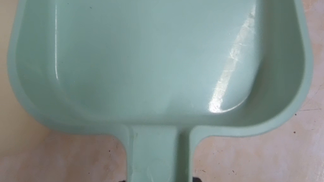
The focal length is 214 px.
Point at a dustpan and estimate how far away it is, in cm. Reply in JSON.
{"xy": [157, 22], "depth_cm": 12.8}
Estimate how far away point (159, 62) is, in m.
0.124
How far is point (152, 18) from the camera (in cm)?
12.8
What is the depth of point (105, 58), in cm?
12.5
